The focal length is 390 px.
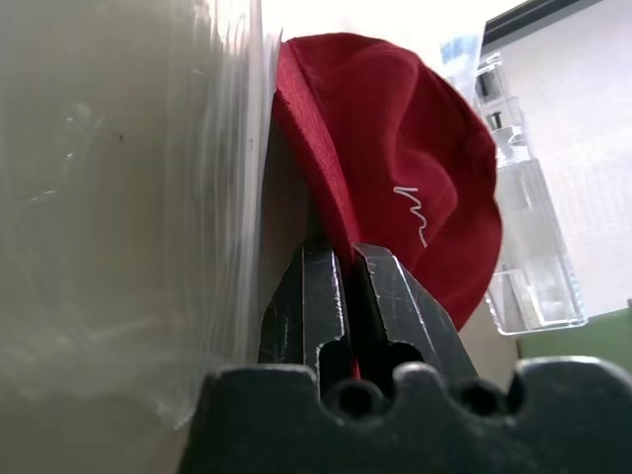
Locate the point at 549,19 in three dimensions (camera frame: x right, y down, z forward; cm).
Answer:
(39.1, -35.7, 63.2)

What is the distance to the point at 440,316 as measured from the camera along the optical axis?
0.228ft

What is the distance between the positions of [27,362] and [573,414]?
0.384ft

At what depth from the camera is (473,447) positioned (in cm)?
4.9

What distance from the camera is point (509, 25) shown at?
64.7 centimetres

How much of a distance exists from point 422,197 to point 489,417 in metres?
0.090

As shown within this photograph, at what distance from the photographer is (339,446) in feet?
0.160

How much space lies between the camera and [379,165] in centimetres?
12.7

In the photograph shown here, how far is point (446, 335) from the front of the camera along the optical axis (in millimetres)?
66

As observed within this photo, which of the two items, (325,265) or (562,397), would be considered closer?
(562,397)

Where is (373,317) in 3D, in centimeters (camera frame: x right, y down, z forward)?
(1.1, 1.4, 6.8)

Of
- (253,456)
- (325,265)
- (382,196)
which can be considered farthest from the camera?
(382,196)

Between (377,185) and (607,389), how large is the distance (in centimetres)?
8.6

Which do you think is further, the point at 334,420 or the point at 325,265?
the point at 325,265

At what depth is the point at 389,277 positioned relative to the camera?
0.247 ft

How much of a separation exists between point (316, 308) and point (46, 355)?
79mm

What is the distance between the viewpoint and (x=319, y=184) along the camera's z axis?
0.087 meters
